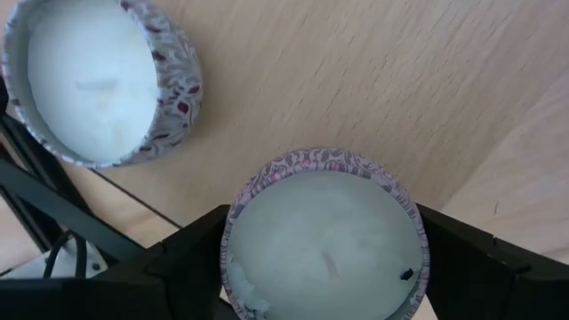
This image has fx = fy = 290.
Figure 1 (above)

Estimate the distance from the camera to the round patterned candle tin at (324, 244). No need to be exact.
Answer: 3 in
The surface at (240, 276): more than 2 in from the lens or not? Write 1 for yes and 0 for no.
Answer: 1
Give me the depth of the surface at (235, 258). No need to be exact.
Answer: 3 in
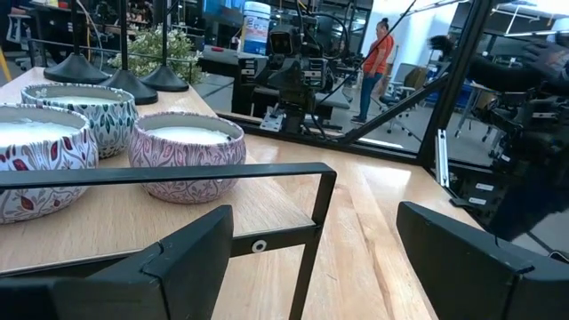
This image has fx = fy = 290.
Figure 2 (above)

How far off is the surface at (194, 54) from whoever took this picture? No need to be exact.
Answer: 26 in
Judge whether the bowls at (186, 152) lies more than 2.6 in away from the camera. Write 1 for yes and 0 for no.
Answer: 1
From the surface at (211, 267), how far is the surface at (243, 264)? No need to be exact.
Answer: 10 in
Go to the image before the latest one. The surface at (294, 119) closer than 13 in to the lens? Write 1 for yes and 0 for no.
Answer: 1
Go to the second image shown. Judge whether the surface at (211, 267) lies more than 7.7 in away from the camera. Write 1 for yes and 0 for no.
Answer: 0
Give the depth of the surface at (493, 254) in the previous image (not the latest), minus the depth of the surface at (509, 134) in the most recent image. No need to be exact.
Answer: -28 in
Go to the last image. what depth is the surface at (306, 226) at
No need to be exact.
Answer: 6 in
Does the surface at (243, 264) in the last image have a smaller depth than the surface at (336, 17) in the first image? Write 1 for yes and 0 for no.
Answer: 0
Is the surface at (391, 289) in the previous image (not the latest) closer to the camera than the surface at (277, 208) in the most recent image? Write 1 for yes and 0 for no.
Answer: 1
